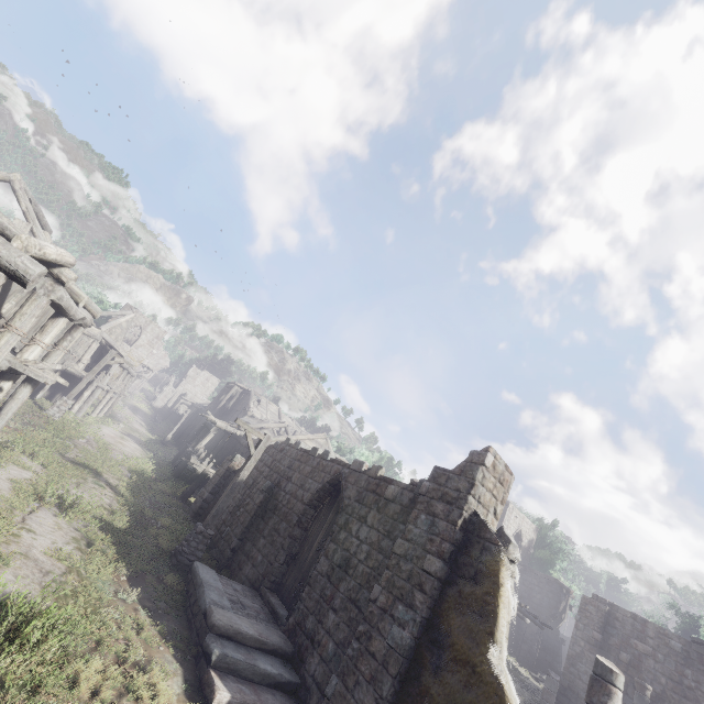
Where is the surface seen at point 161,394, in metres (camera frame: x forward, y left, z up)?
(68.25, 37.00, -8.21)

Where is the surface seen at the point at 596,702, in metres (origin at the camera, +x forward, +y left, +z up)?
(6.62, -4.60, -6.59)

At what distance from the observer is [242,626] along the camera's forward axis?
811 cm

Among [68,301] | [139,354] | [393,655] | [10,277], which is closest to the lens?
[393,655]

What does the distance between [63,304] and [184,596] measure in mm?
8780

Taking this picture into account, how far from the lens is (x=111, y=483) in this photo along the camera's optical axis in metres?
14.3

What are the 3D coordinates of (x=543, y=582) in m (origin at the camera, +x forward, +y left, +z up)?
(28.58, -15.58, -18.71)

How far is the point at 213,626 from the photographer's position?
7.67 m

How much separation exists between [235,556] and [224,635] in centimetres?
570

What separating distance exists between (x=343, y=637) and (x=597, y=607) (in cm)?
2015

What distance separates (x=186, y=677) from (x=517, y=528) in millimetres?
34909

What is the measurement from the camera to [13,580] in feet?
20.0

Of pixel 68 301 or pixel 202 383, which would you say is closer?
pixel 68 301

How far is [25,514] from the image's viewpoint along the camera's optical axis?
27.4ft

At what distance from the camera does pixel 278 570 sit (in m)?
11.4

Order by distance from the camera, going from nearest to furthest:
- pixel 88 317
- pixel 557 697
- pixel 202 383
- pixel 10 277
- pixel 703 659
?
1. pixel 10 277
2. pixel 88 317
3. pixel 703 659
4. pixel 557 697
5. pixel 202 383

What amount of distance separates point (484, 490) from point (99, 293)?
59185 millimetres

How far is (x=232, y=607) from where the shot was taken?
354 inches

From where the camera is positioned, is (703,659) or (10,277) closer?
(10,277)

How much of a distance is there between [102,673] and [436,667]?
5.60 meters

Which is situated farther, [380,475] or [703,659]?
[703,659]

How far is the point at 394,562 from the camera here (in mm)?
7914

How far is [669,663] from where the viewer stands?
1720cm
